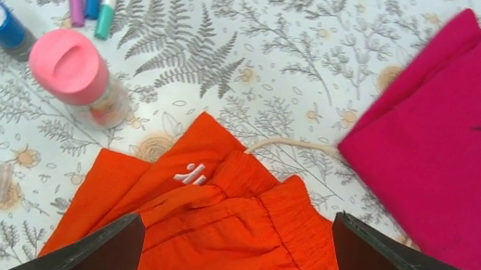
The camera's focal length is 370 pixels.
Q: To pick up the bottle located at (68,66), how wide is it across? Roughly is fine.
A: 4 centimetres.
